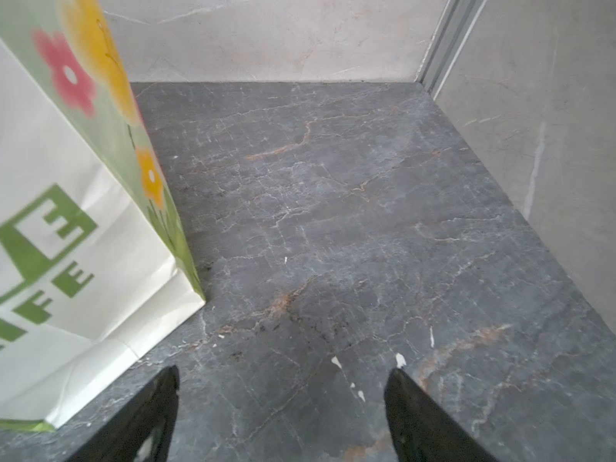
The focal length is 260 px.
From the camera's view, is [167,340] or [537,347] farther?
[537,347]

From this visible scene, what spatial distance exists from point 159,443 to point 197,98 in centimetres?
37.0

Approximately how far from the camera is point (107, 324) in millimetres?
123

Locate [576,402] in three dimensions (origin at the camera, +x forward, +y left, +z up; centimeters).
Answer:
(19.7, -18.4, -11.0)

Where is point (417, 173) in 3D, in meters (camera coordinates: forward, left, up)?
(0.311, -0.124, 0.062)

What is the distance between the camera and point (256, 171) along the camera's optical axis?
0.281 m

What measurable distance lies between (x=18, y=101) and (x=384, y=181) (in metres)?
0.283

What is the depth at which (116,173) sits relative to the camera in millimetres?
96

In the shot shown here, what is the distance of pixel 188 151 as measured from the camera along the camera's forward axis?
28.6cm

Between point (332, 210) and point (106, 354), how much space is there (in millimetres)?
208

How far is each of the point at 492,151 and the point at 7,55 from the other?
18.73 inches

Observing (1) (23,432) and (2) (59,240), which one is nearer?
(2) (59,240)

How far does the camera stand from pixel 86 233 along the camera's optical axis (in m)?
0.093

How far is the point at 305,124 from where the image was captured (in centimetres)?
33.8

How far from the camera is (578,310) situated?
0.780 feet

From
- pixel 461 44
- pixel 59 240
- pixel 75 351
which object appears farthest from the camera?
pixel 461 44

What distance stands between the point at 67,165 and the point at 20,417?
0.473 ft

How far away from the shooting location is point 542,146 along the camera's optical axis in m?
0.337

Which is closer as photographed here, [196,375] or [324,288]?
[196,375]

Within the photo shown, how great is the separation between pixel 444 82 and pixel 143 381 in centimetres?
54.7

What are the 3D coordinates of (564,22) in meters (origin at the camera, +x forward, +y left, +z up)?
(0.308, -0.276, 0.210)

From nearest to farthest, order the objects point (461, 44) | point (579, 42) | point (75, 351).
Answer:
point (75, 351)
point (579, 42)
point (461, 44)

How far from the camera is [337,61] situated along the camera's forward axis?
16.49 inches
